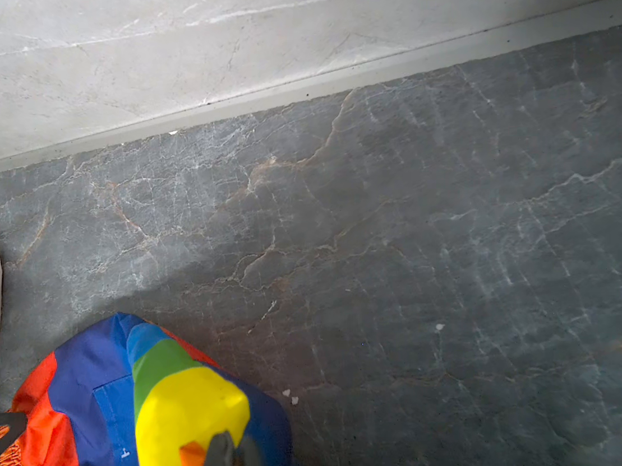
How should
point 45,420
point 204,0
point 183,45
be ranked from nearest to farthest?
point 204,0 < point 183,45 < point 45,420

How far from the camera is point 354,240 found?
0.276 metres

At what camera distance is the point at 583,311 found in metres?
0.237

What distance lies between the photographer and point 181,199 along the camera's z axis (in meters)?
0.324

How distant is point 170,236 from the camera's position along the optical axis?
0.322m

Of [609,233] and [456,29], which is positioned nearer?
[609,233]

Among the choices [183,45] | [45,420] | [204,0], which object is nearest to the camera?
[204,0]

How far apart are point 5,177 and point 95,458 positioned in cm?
33.7

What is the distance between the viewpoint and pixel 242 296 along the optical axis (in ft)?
0.965

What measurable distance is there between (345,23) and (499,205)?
0.480 feet

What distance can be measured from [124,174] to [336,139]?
8.36 inches

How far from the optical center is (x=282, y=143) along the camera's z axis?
0.303 metres

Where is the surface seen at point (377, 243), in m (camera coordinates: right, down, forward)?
(0.042, 0.007, 0.271)

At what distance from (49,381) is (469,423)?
33.9 centimetres

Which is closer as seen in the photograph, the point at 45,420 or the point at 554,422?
the point at 554,422

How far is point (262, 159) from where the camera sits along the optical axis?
30.6 centimetres

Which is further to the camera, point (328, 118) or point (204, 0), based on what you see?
point (328, 118)

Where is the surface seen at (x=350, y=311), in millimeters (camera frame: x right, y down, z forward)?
(24, 51, 270)

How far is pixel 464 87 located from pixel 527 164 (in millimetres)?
61

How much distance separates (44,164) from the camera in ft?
1.279

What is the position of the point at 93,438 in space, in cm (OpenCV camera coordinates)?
(-19.0, 17.0, 29.8)

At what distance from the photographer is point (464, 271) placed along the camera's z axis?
10.03 inches

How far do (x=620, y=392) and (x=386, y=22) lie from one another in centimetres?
23.6
